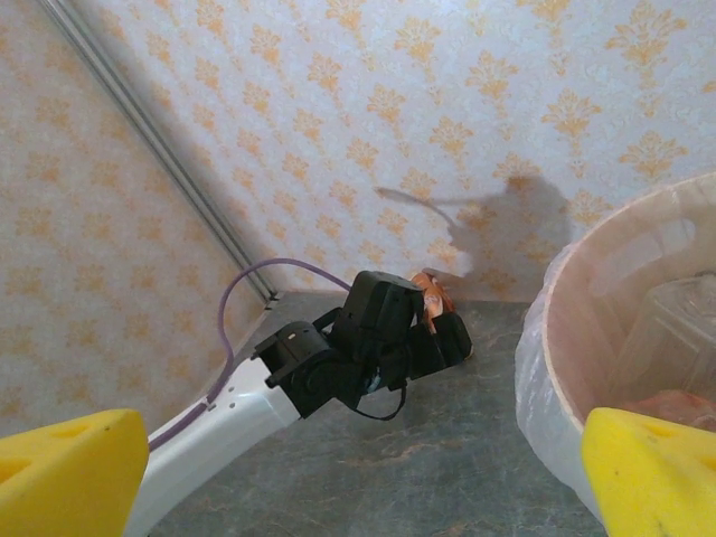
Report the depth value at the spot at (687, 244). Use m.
Looks like 0.310 m.
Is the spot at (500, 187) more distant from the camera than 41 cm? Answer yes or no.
yes
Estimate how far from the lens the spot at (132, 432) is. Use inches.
Looks like 3.5 in.
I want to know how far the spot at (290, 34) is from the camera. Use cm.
Depth: 56.7 cm.
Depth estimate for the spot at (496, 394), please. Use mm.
About 573 mm from the camera.
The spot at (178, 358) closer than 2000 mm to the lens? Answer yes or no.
yes
